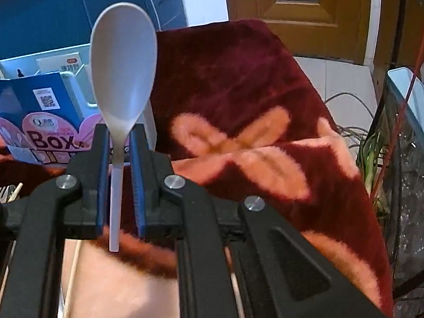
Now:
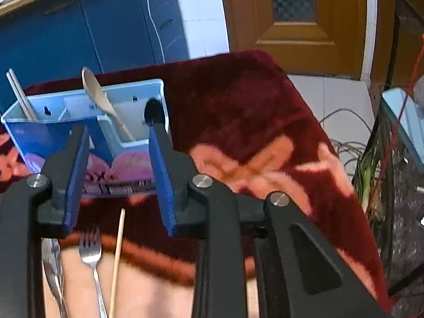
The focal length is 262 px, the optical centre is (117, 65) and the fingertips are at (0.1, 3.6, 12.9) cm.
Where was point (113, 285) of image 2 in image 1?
[73, 265]
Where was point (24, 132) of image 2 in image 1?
out of view
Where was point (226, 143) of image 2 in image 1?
[214, 113]
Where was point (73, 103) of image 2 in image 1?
[46, 63]
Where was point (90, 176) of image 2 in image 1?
[58, 142]
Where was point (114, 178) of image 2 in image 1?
[83, 145]
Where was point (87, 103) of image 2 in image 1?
[60, 64]
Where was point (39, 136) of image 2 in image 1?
[5, 96]
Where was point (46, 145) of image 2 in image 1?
[11, 106]
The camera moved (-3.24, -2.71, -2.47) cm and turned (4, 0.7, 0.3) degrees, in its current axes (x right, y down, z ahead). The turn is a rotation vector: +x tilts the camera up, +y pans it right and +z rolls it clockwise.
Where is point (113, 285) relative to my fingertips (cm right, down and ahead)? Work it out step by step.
Same point in image 1: (73, 265)
Lens distortion: too large to triangulate
Depth by eye ≈ 17.6 cm
Right of the camera ≈ -0.3 cm
Down from the camera ≈ 20.1 cm
Offset = (right, down, depth) − fingertips = (-0.3, 20.1, 17.6) − (0.1, 3.6, 12.9) = (-0.4, 16.5, 4.7) cm
Would the fingertips close on that exact spot? no
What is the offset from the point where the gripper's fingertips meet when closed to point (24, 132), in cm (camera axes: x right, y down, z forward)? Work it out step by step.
Same point in image 1: out of view, so can't triangulate
Depth by eye ≈ 27.5 cm
Right of the camera ≈ -10.5 cm
Down from the camera ≈ 7.6 cm
Offset = (right, down, depth) − fingertips = (-10.5, 7.6, 27.5) − (0.1, 3.6, 12.9) = (-10.6, 4.0, 14.6) cm
Would the fingertips close on that exact spot? no
